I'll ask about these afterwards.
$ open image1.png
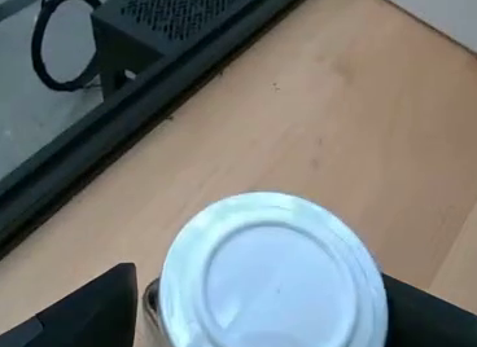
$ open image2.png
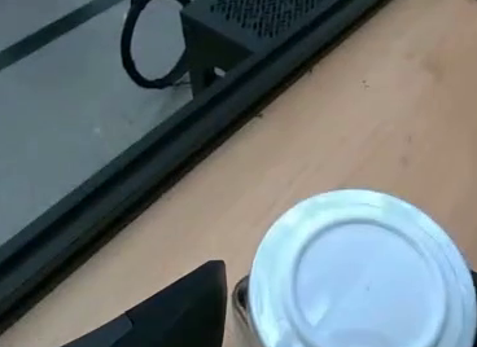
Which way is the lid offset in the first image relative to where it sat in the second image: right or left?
Left

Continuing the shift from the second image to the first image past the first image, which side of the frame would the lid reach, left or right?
Left

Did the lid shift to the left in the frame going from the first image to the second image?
No

